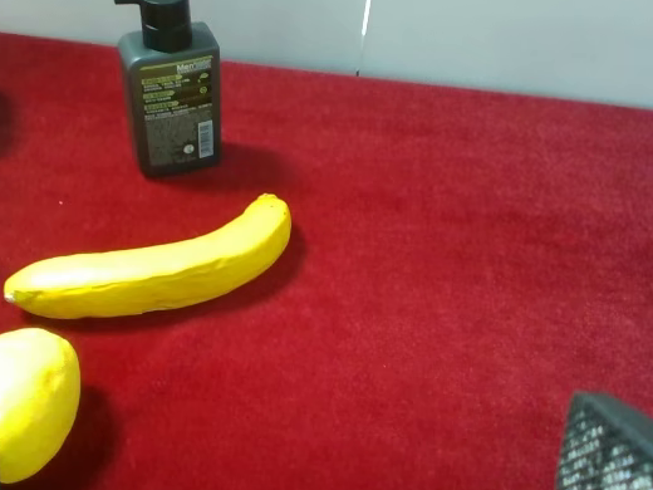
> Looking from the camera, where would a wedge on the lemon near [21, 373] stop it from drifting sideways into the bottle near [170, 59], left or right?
right
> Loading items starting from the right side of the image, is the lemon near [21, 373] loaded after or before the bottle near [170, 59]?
after
